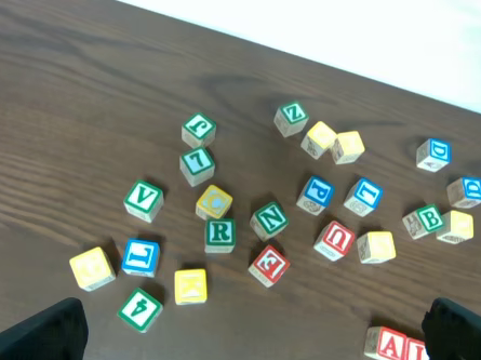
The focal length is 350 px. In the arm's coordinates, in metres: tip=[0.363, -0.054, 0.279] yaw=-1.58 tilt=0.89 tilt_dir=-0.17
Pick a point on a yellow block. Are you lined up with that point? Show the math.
Yellow block: pixel (189, 279)
Going straight down, the gripper lands at: (195, 341)
Gap right in the image ≈ -0.012 m
Gap up in the image ≈ 0.056 m
Image right, in the arm's axes = (cos(yaw), sin(yaw)) = (cos(-1.58), sin(-1.58)) = (-0.009, -1.000)
Image up, in the arm's axes = (-sin(yaw), cos(yaw)) = (1.000, -0.009)
Move = gap right × image right + gap up × image up = -0.012 × (-0.009, -1.000) + 0.056 × (1.000, -0.009) = (0.056, 0.011) m
Goal = tip + move = (0.363, -0.054) + (0.056, 0.011) = (0.419, -0.043) m
Length of the move = √(0.056² + 0.011²) = 0.057 m
Lined up (within 0.02 m)? 0.057 ≥ 0.02, so no
